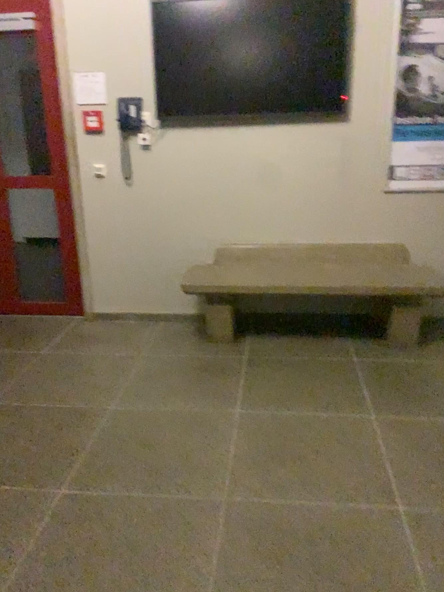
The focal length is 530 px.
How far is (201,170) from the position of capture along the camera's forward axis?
3.73 meters

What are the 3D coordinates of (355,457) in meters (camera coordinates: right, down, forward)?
(0.60, 0.72, 2.38)

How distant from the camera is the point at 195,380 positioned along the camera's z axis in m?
3.12

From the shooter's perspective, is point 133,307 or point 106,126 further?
point 133,307

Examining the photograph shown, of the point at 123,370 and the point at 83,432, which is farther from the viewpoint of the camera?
the point at 123,370

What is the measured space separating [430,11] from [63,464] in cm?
335

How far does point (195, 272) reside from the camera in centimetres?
366

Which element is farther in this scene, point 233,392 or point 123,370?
point 123,370

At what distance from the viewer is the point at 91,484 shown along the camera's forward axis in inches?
88.5

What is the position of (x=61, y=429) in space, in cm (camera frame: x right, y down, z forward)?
(-80, 67, 264)

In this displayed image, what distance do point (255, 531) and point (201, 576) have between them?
27cm

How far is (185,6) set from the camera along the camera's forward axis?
11.0 ft

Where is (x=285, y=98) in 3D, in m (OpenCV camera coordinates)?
(0.42, -1.29, 3.44)

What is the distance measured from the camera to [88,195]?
12.7 ft

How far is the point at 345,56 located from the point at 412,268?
1.45 metres

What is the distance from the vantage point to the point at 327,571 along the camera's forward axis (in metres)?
1.79

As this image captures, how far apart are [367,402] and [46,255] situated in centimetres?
272

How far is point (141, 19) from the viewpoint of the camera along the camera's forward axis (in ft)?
11.3

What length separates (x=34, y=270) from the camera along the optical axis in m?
4.23

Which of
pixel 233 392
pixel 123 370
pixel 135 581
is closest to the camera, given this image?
pixel 135 581

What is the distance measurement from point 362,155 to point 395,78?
511 millimetres

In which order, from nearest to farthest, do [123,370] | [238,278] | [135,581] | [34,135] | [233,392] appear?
1. [135,581]
2. [233,392]
3. [123,370]
4. [238,278]
5. [34,135]

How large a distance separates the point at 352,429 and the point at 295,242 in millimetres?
1607
